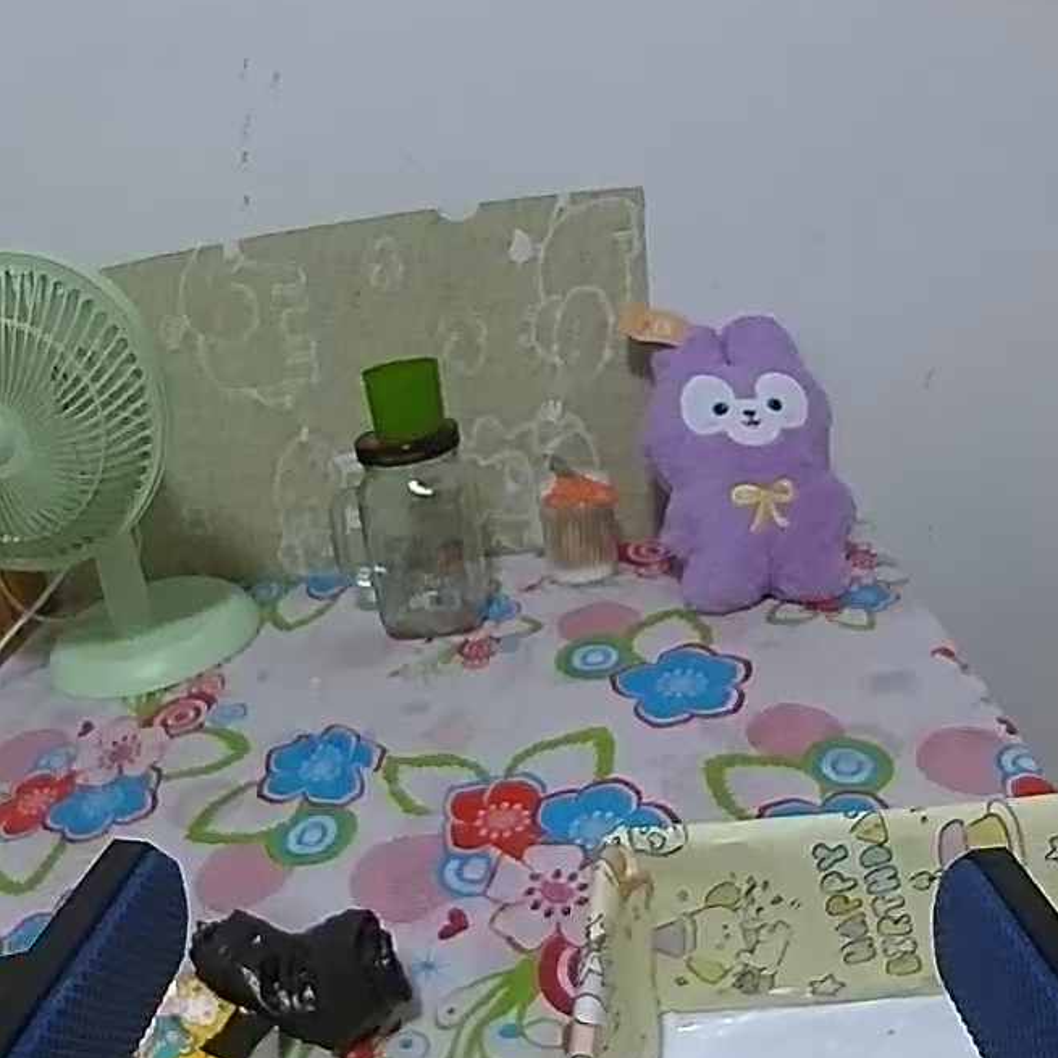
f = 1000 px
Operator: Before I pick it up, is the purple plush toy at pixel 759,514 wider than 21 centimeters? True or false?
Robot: false
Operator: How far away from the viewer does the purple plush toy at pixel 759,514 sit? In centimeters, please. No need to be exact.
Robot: 66
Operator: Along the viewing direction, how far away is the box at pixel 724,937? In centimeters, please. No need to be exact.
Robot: 33
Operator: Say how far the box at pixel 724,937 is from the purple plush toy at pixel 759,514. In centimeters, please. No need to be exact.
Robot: 38
